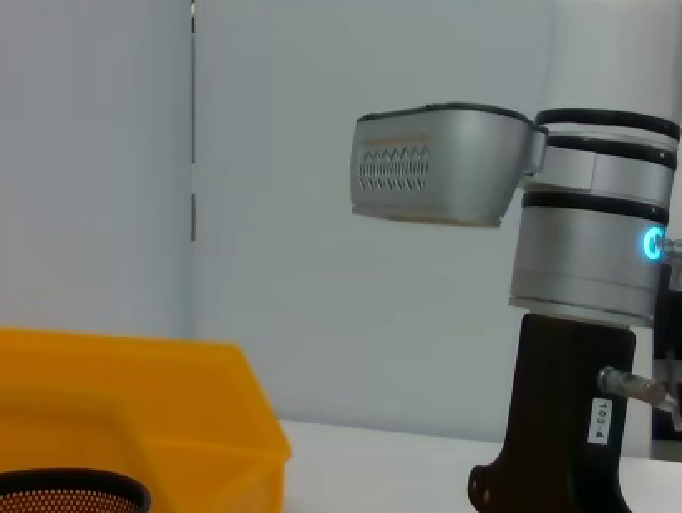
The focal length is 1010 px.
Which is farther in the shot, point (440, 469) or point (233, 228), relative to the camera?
point (233, 228)

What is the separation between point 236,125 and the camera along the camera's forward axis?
0.91m

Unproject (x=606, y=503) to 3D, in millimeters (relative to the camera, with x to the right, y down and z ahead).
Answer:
(106, 100, 427)

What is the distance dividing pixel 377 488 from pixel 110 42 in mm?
397

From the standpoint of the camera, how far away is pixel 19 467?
1.653 ft

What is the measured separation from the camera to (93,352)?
2.050 feet

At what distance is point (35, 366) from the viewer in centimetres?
63.6

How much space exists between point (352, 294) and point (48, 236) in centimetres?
28.5

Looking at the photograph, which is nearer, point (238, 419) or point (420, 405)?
point (238, 419)

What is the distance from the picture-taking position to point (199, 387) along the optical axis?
1.984 feet

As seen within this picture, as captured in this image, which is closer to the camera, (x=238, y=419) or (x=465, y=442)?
(x=238, y=419)

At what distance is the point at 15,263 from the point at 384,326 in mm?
335

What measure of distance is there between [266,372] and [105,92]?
0.30m

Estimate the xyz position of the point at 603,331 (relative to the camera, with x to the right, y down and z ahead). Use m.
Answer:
(0.106, 0.030, 0.425)

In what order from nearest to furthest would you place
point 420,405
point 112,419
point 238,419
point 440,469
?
point 112,419 → point 238,419 → point 440,469 → point 420,405

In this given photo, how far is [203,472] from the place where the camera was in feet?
1.98

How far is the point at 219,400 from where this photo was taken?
602 millimetres

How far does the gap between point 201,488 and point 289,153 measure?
373 millimetres

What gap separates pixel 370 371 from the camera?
0.90 meters

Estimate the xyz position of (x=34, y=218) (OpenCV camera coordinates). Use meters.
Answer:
(-0.217, -0.027, 0.701)

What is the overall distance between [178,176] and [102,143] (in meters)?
0.13

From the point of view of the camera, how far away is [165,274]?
891mm

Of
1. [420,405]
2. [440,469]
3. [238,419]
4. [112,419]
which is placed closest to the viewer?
[112,419]
